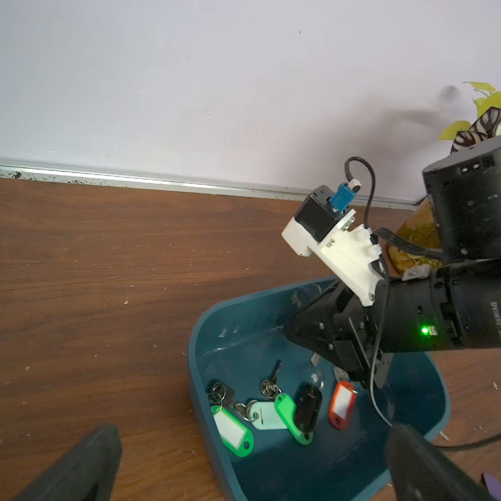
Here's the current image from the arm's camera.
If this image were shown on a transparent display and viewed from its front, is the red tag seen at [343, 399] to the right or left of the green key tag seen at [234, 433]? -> right
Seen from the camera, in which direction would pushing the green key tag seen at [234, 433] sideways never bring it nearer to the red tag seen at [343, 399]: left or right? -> left
